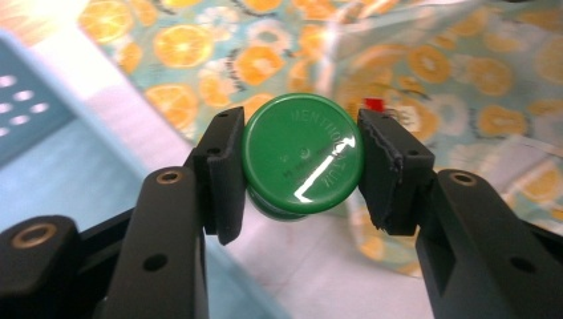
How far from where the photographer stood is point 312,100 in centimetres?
9.0

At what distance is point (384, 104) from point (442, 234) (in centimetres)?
19.9

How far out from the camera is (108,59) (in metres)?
0.260

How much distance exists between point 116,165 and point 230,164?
192 millimetres

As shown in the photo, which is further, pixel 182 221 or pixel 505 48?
pixel 505 48

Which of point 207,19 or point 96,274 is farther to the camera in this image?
point 207,19

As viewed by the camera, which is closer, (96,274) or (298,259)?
(96,274)

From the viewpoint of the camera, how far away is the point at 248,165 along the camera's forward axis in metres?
0.084

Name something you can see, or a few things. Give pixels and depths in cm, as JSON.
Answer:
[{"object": "round green cap", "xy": [302, 156], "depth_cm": 8.5}]

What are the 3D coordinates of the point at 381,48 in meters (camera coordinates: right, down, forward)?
(0.055, -0.061, 0.157)

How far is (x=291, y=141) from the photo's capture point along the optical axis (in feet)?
0.281

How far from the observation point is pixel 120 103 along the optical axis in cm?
24.7

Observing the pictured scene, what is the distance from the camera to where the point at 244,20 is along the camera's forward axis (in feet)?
0.952

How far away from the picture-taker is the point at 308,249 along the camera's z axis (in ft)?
0.734

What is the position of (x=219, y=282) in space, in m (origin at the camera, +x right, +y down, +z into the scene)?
(-0.044, 0.088, 0.206)

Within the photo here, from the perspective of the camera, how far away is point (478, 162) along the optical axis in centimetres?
26.2

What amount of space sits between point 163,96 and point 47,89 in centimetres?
8.0
